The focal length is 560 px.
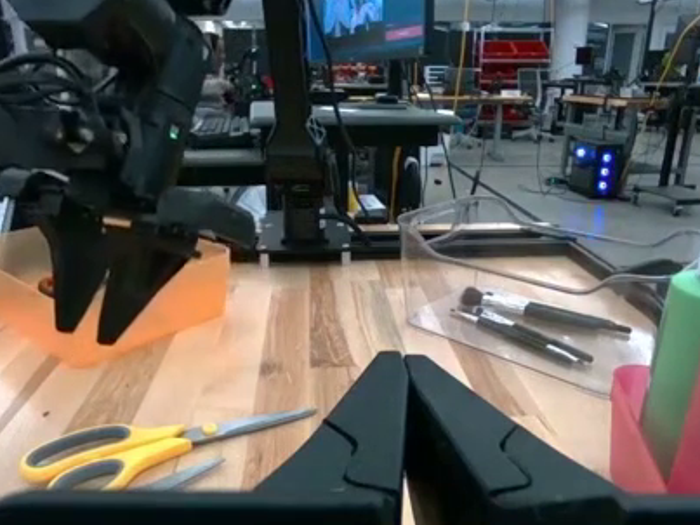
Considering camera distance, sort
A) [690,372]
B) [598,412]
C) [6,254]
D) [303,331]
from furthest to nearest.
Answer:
[6,254]
[303,331]
[598,412]
[690,372]

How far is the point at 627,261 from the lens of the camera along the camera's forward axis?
709 mm

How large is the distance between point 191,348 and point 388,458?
1.579 feet

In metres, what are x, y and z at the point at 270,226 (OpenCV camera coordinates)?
(-0.114, -0.050, 0.810)

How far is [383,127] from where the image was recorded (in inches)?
49.45

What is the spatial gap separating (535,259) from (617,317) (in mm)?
185

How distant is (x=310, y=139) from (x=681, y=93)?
419.1cm

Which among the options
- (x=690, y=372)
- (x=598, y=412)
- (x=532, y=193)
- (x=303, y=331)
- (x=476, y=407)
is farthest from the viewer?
(x=532, y=193)

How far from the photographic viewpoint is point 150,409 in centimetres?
42.3

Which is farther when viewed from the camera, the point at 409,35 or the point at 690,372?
the point at 409,35

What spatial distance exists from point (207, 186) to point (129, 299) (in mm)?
893

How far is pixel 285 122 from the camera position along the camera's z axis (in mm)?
686

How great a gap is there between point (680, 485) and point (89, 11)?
379 millimetres

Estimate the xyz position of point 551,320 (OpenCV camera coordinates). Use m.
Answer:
(0.203, 0.059, 0.569)

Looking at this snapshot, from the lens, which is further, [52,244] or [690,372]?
[52,244]

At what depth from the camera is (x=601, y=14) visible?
176.74 inches

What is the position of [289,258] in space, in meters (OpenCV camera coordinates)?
(-0.080, -0.005, 0.749)

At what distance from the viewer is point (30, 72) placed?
0.299 metres

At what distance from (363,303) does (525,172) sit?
4275mm

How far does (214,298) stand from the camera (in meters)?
0.574

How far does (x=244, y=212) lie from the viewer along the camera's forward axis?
338 millimetres

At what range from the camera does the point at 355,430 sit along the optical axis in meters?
0.072

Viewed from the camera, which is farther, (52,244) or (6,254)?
(6,254)
